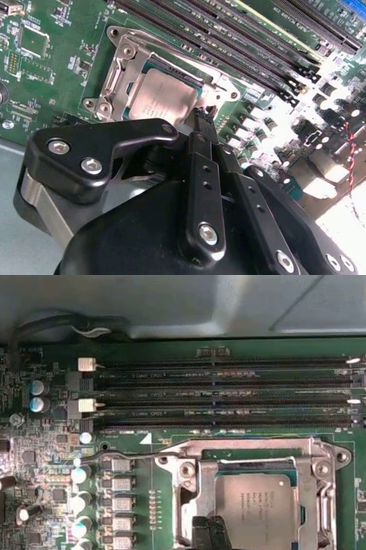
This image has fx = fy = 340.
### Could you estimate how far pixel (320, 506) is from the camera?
about 17.8 centimeters

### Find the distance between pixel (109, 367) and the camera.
about 18.5 centimeters

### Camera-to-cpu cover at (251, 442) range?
about 18.2 centimeters

